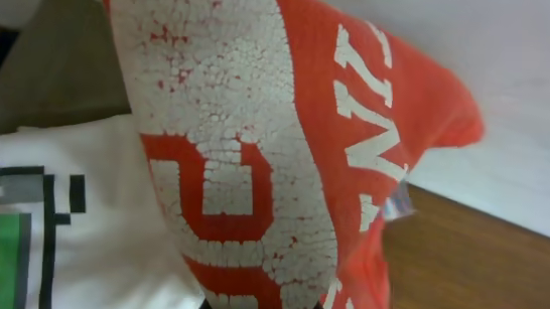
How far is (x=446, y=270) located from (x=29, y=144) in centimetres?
37.8

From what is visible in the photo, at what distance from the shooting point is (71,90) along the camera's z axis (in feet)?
0.766

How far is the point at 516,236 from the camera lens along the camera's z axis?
36.3 cm

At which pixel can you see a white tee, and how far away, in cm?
(73, 222), 20.9 cm

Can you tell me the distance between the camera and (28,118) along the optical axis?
0.221 m

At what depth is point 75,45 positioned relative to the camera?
24.0cm

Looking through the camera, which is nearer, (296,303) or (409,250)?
(296,303)

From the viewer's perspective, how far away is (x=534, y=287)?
0.346 m

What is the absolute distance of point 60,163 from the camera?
0.696 ft

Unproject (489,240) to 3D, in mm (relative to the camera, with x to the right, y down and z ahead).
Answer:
(229, 92, 355)

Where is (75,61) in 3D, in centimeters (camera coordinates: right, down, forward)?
(-15.0, -6.9, 23.8)

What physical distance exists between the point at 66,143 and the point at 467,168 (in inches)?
13.00

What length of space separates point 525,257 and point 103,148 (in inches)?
16.81

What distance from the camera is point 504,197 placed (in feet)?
1.085

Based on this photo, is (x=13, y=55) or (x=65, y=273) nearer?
(x=65, y=273)

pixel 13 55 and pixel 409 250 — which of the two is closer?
pixel 13 55

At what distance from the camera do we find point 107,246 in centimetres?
21.3

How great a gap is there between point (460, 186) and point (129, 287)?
12.36 inches
